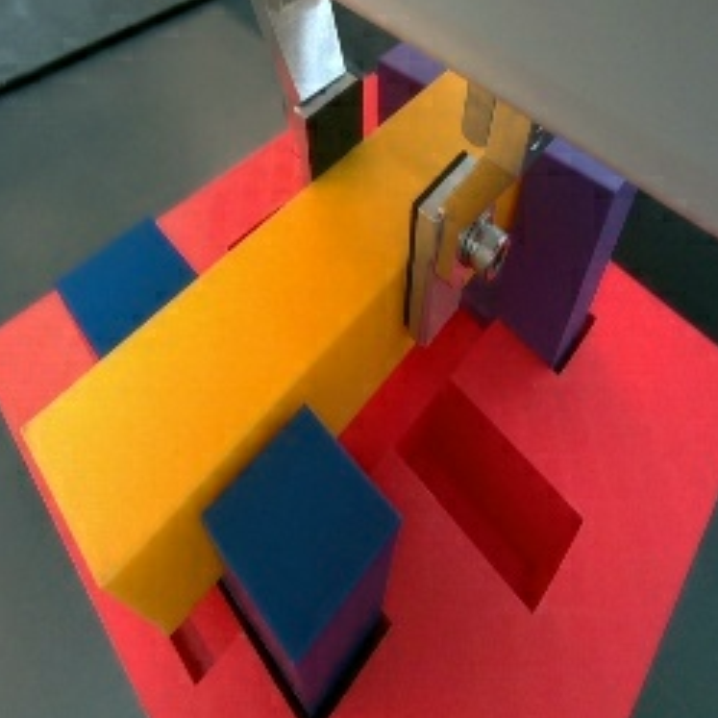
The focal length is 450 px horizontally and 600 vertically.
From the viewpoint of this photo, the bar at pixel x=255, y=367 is 4.0 in away.
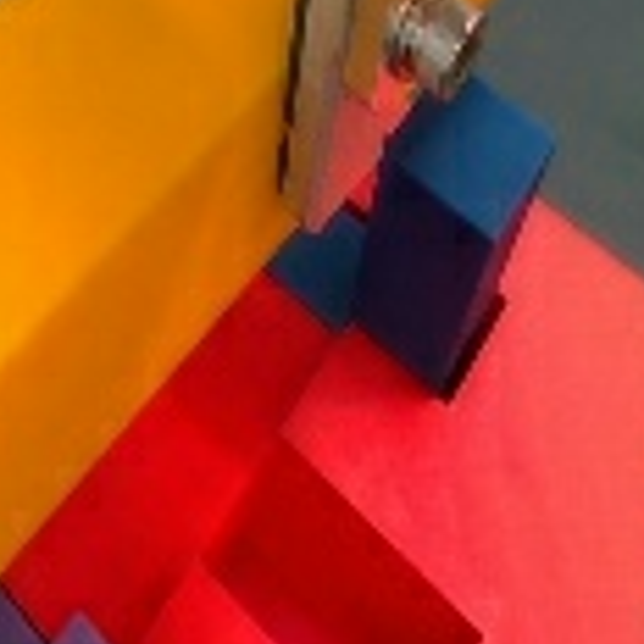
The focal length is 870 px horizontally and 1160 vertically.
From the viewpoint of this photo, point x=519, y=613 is 8.8 in away.
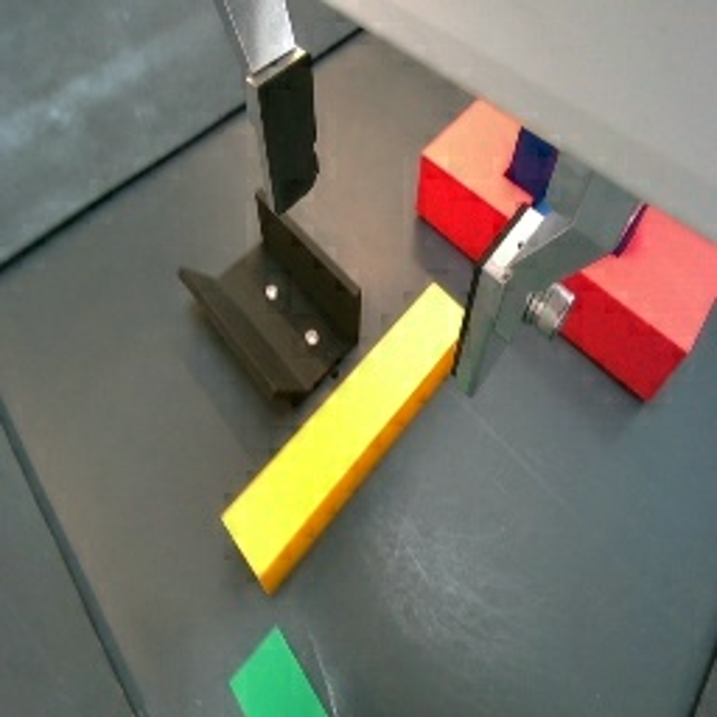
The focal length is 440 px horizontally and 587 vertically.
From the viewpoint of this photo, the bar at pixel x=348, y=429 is 11.2 in away.
